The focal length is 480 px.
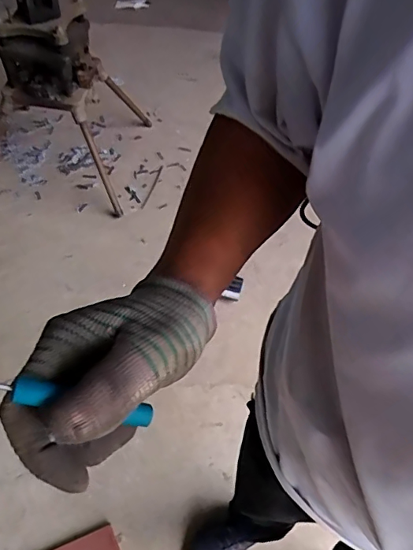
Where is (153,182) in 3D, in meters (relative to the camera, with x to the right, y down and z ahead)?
(-0.211, -0.358, 1.887)

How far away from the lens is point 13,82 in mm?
1543

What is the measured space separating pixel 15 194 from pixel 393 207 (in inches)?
69.90

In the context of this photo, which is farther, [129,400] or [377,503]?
[377,503]

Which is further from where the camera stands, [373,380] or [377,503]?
[377,503]

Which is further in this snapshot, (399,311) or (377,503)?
(377,503)

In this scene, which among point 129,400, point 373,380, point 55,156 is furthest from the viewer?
point 55,156

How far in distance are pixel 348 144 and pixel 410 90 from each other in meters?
0.04

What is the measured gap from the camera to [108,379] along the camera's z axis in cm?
20.7

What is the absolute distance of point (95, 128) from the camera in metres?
2.03

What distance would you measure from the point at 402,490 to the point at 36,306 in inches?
55.58

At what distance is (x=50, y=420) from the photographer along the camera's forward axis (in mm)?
201

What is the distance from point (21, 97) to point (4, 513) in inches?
48.65

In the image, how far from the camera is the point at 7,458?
122.5 centimetres

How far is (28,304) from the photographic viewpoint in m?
1.53

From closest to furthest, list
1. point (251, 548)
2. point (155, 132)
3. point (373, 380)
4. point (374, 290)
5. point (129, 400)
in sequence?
point (129, 400)
point (374, 290)
point (373, 380)
point (251, 548)
point (155, 132)

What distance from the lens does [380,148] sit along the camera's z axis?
233 millimetres

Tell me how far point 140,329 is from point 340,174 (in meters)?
0.13

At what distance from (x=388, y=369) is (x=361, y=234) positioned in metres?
0.08

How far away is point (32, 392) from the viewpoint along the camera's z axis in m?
0.21

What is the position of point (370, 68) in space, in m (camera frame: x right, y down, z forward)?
(0.073, -0.092, 0.230)

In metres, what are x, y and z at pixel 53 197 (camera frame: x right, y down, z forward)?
(-0.580, -0.290, 1.788)

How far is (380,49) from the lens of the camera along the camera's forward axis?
224 mm
